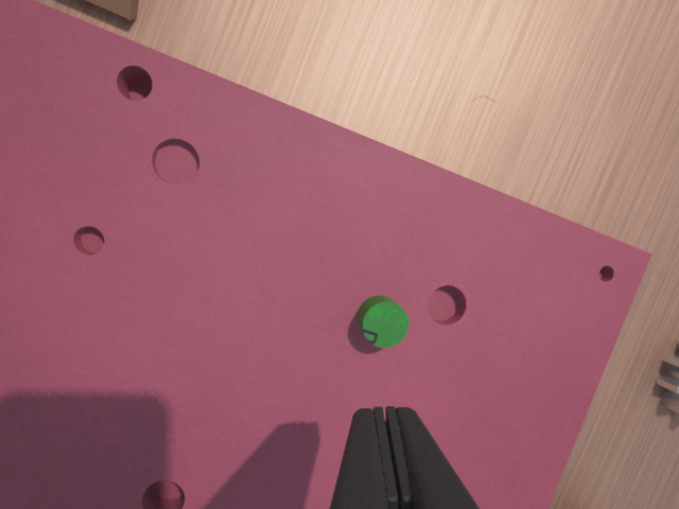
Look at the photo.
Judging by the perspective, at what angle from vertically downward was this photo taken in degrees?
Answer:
10 degrees
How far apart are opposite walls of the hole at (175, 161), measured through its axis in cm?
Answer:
1.3 centimetres
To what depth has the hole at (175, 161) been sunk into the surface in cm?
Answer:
0.4 centimetres
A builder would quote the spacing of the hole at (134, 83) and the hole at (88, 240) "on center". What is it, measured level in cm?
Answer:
4.5 centimetres
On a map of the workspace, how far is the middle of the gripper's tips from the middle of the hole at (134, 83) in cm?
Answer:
9.7 centimetres
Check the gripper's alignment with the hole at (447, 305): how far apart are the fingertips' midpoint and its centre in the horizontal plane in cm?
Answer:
3.4 centimetres
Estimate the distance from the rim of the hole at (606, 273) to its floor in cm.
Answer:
0.4 centimetres
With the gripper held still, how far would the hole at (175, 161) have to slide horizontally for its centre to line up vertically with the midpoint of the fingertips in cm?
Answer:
7.4 centimetres
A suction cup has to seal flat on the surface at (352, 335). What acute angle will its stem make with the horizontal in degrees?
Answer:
90 degrees
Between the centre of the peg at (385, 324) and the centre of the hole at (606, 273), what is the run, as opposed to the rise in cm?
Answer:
7.8 centimetres
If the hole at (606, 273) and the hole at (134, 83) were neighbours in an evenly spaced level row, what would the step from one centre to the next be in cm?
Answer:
15.5 centimetres
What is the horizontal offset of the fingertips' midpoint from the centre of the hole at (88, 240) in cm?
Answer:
8.1 centimetres
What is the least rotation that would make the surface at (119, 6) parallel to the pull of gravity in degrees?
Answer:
57 degrees
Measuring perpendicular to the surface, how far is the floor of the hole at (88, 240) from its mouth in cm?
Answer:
0.5 centimetres
